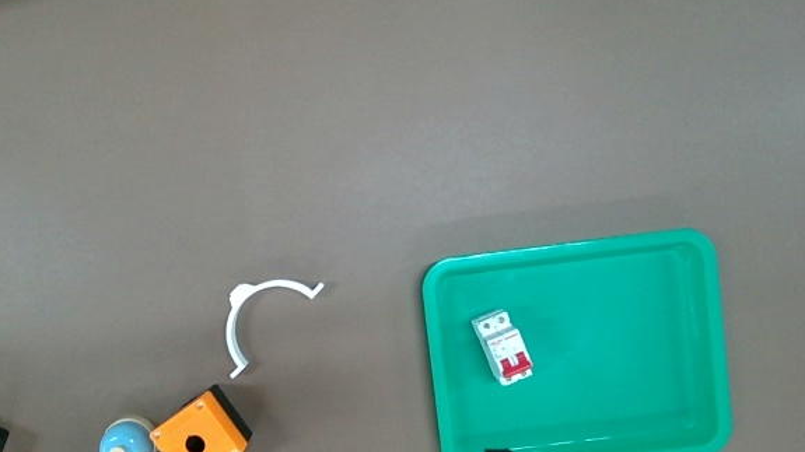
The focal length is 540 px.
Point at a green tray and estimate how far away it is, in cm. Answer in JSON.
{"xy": [616, 316], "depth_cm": 63.6}
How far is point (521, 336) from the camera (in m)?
0.639
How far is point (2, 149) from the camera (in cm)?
64.2
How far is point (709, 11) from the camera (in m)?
0.617
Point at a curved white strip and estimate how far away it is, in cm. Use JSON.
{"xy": [242, 290], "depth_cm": 63.8}
